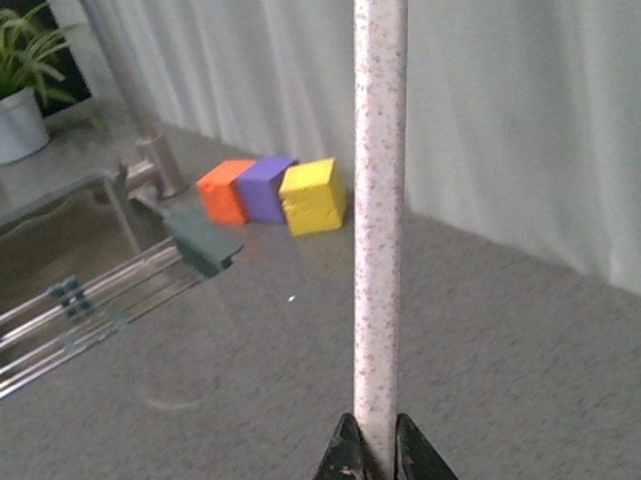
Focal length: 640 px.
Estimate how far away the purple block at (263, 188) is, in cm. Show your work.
Physical span ≈ 8.1 cm
Edge pixels: (257, 221), (269, 158)
Span in pixels = √((269 - 257)² + (221 - 158)²) = 64 px
Distance from the camera = focal length × physical span / span in pixels = 640 × 8.1 / 64 = 81.0 cm
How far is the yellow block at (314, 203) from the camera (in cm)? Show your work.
Physical span ≈ 8.5 cm
Edge pixels: (306, 163), (320, 230)
Span in pixels = √((320 - 306)² + (230 - 163)²) = 68 px
Distance from the camera = focal length × physical span / span in pixels = 640 × 8.5 / 68 = 80.0 cm
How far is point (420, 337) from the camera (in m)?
0.55
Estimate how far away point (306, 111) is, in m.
0.82
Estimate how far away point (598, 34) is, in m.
0.43
